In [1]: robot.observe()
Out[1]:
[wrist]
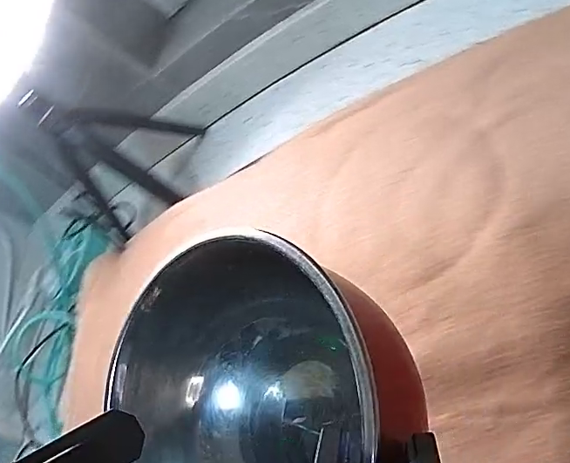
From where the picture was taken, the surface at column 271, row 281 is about 16.7 centimeters away.
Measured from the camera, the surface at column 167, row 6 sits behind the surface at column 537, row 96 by 31.9 centimeters.
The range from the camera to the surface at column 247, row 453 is 16.5 centimeters.
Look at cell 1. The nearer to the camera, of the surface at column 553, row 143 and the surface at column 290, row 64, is the surface at column 553, row 143.
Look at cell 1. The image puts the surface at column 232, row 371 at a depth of 17.8 centimeters.
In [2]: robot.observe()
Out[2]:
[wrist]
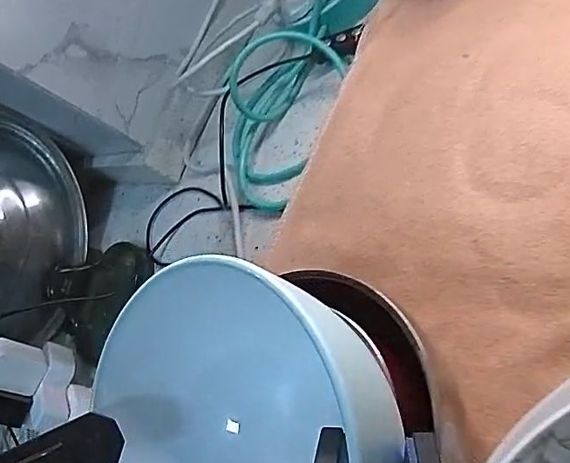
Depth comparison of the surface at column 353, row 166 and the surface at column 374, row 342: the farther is the surface at column 353, row 166.
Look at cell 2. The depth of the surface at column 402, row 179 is 30.2 centimeters.
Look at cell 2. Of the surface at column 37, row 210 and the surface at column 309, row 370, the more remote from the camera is the surface at column 37, row 210.
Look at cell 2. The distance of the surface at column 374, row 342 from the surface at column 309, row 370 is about 4.8 centimeters.
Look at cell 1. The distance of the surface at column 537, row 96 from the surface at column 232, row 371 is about 21.8 centimeters.
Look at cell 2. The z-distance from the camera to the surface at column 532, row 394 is 20.3 centimeters.
